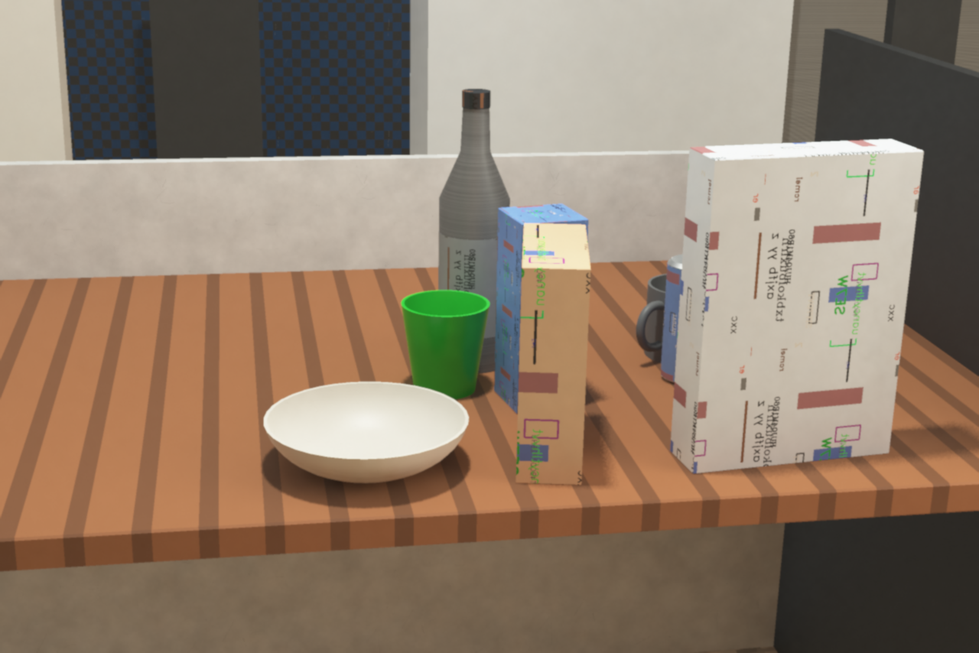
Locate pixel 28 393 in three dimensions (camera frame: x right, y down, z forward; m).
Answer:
(-0.474, 0.069, 1.494)

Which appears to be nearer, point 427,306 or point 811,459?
point 811,459

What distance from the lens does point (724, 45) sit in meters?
3.479

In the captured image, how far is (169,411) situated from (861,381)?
0.676 metres

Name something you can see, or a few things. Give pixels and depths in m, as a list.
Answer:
- bowl [365, 430]: 1.396 m
- bottle [473, 216]: 1.519 m

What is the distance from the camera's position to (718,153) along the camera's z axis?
126.6 centimetres

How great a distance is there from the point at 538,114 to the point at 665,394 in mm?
2013

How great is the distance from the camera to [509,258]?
1.444 m

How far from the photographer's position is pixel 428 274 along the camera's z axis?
1934 millimetres

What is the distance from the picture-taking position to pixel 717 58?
348.6 cm

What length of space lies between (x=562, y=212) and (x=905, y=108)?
0.543 metres

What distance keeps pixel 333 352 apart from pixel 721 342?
19.94 inches

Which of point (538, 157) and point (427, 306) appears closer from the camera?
point (427, 306)

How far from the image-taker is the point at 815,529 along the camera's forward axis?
81.52 inches

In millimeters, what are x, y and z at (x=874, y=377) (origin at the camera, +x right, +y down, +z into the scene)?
(360, 48, 1357)

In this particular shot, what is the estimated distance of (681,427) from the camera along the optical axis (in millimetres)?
1353

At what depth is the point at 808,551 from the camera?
2102 millimetres

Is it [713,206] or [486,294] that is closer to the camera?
[713,206]
